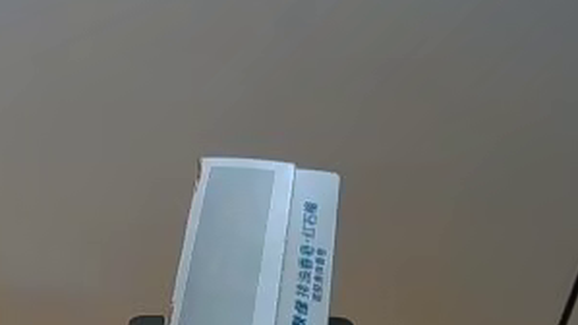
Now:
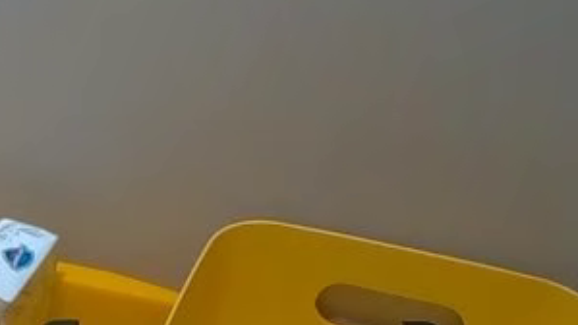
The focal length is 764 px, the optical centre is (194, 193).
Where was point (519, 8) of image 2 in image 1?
[460, 175]
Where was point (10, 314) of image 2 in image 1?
out of view
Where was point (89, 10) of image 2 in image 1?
[95, 157]
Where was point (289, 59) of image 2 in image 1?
hidden
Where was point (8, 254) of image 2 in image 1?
out of view
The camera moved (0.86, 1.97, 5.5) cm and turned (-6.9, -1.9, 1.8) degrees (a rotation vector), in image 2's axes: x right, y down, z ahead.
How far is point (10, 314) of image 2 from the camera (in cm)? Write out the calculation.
In image 1: out of view, so can't triangulate
Estimated depth ≈ 36.8 cm
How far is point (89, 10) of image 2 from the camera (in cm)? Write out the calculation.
In image 1: (95, 157)
Lens distortion: small
Without the rotation = (95, 157) rotated by (6.9, 1.9, -1.8) degrees = (117, 67)
Disparity in y = 67 - 10 = 57 px
Pixels from centre = 67 - 193 = -126 px
Depth = (focal length * move down - pixels from centre * move ahead) / disparity = (764 * 1.97 - (-126) * 5.5) / 57 = (1505.08 - (-693)) / 57 = 2198.08 / 57 = 38.6 cm
